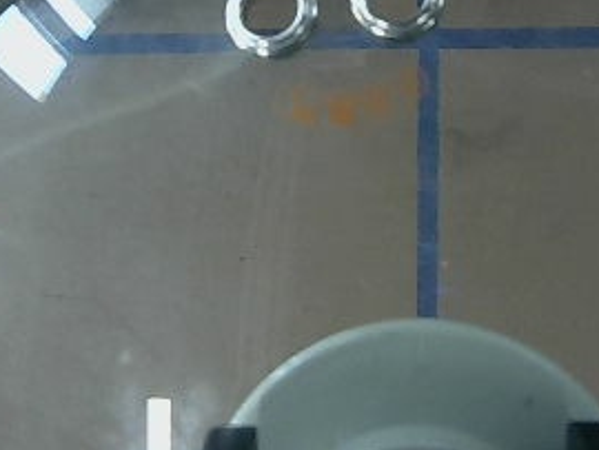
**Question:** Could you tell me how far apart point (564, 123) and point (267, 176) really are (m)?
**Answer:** approx. 0.187 meters

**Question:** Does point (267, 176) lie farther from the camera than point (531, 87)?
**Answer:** no

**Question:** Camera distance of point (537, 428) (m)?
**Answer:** approx. 0.153 meters

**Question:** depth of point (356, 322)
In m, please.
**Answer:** approx. 0.490 meters

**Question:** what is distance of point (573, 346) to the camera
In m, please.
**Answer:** approx. 0.504 meters

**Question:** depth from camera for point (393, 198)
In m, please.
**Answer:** approx. 0.485 meters

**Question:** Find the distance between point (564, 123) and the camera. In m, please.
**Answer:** approx. 0.483 meters

